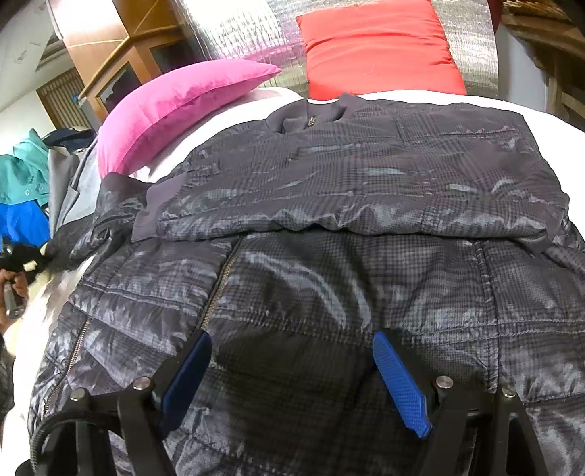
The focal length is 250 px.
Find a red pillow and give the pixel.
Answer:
(374,45)

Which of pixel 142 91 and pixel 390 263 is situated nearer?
pixel 390 263

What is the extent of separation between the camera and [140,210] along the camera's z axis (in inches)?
11.30

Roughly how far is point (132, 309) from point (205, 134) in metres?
0.36

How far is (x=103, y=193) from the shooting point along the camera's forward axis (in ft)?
1.11

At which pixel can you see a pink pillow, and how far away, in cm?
(181,101), 35.0 cm

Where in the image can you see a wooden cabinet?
(96, 49)

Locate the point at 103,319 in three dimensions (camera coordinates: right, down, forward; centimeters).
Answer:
(-17.5, 7.0, 17.2)

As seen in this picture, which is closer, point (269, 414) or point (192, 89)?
point (269, 414)

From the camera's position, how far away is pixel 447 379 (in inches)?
2.42

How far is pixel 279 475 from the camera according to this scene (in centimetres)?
6.1

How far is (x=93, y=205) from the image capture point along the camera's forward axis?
45.7 centimetres

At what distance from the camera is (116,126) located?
34.5cm

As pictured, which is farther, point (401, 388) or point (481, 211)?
point (481, 211)

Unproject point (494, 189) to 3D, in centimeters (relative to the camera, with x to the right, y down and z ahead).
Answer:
(12.5, -3.4, 11.5)

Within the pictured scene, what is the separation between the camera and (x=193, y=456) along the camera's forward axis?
0.07 meters

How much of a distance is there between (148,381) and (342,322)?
0.08 m

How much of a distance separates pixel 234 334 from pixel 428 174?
16.1 cm

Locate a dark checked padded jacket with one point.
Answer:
(346, 231)

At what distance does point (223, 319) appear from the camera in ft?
0.41

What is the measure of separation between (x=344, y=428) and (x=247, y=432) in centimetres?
4.0
